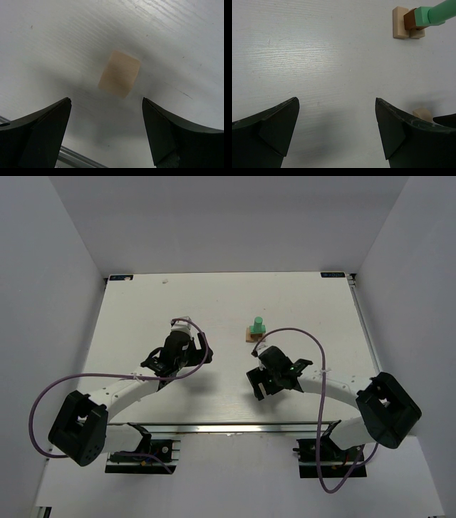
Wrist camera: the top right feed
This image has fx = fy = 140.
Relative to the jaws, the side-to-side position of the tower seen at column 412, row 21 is 0.139 metres right.
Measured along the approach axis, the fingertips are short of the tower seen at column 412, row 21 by 0.177 metres.
